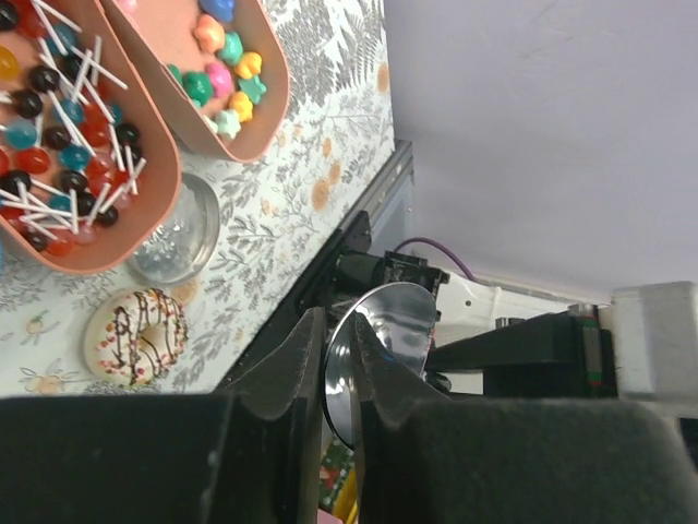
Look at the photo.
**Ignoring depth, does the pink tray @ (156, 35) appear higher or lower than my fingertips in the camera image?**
Higher.

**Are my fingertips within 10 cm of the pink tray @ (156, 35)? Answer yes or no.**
No.

